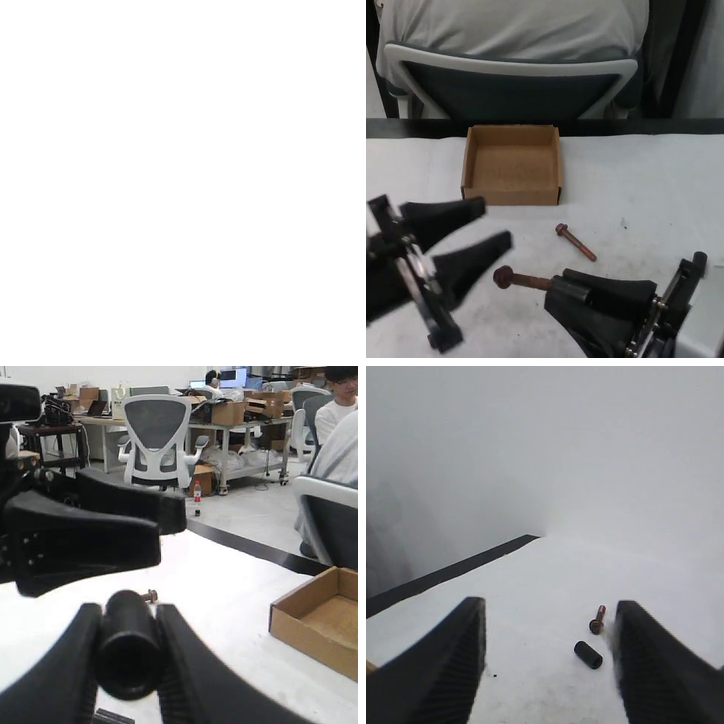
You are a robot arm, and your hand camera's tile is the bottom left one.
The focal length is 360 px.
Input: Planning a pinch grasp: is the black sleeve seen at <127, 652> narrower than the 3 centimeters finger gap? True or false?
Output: true
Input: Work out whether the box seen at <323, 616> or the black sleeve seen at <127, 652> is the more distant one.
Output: the box
